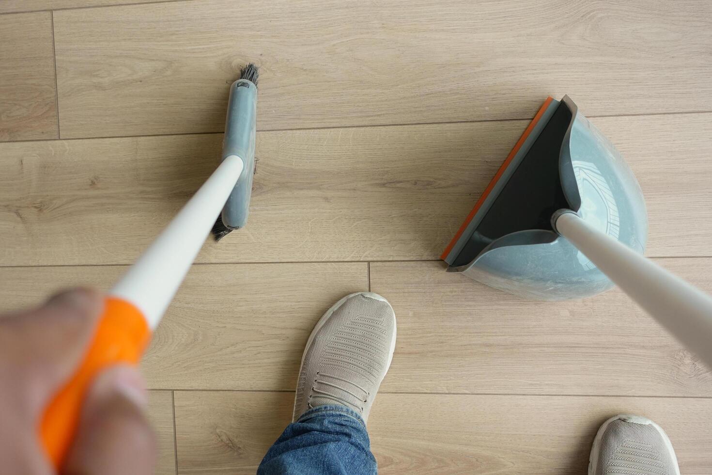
the gray broom head housing at pixel (240, 149) depth estimate = 29.6 inches
the spot at pixel (622, 400) camera range = 32.9 inches
the dustpan at pixel (562, 184) camera distance = 27.3 inches
less depth (the beige sneaker at pixel (347, 355) vs the orange broom grip at pixel (98, 356)) = the orange broom grip
spatial distance the gray broom head housing at pixel (240, 149) to the beige sneaker at pixel (347, 355) = 12.2 inches
line length the orange broom grip at pixel (98, 356) to the dustpan at pixel (562, 184) = 19.9 inches
the spot at pixel (622, 400) to the spot at pixel (490, 348) straight line = 7.2 inches
